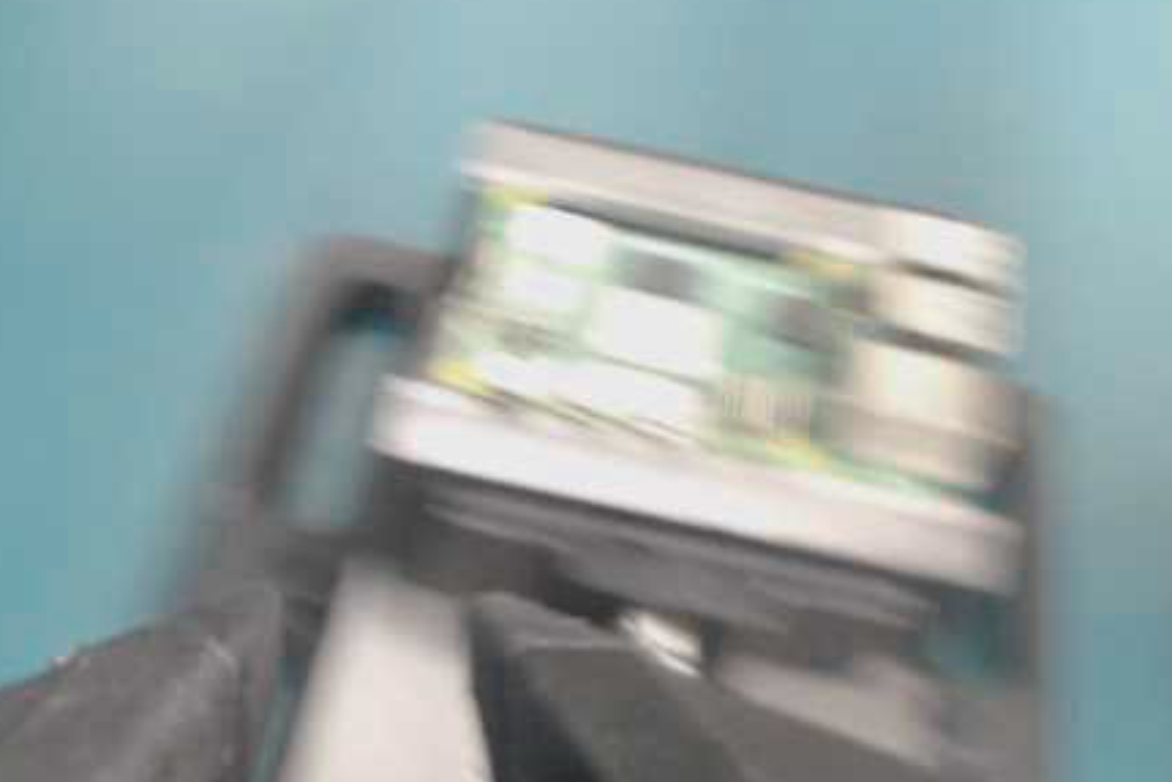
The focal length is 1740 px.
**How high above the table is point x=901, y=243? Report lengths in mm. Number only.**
64

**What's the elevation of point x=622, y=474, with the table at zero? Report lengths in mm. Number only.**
54

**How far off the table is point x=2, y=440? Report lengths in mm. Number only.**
0

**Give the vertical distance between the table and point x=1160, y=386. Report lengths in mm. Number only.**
0

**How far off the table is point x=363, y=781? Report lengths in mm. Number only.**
28

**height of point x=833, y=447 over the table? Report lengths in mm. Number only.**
55

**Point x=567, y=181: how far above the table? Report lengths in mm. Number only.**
53

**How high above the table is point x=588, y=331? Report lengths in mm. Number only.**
54

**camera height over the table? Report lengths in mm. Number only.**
279

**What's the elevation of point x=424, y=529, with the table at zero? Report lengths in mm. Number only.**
39

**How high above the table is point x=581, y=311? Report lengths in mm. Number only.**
54

